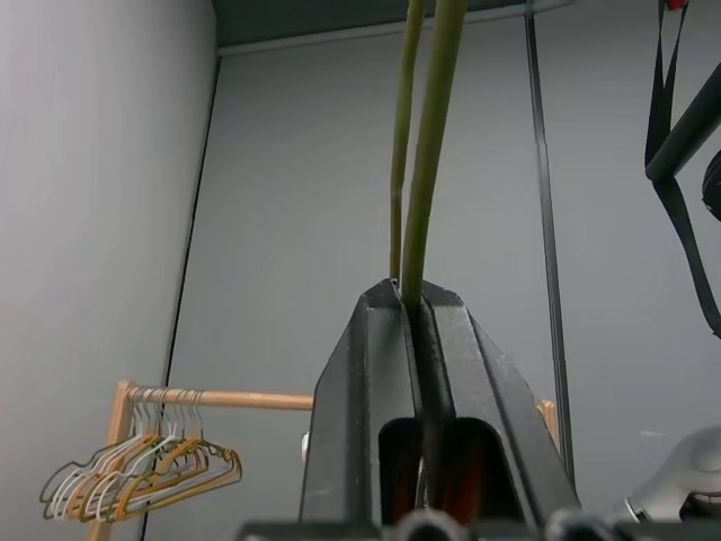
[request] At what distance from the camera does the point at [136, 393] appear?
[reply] 78.4 centimeters
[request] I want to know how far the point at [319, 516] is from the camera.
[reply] 5.9 centimeters
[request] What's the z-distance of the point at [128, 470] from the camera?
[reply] 71.9 centimeters
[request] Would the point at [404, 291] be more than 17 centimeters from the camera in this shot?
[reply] no
